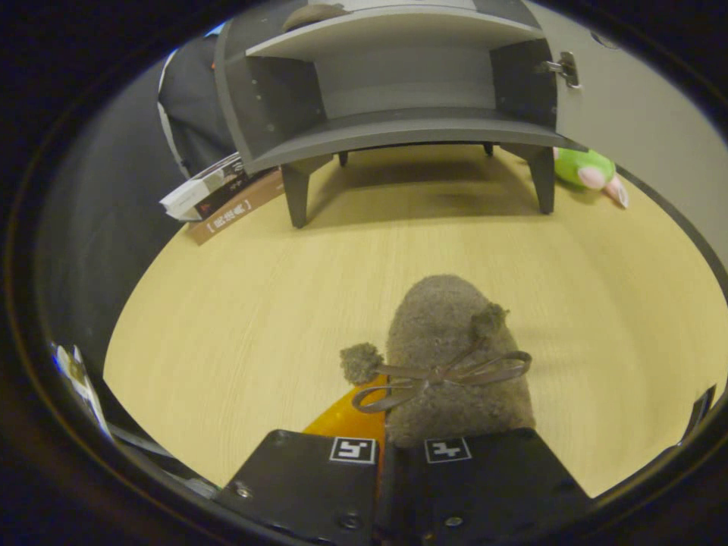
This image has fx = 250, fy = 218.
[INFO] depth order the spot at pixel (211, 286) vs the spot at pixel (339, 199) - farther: spot at pixel (339, 199)
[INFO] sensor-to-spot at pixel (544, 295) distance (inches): 6.9
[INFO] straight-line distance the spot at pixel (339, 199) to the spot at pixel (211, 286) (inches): 10.0
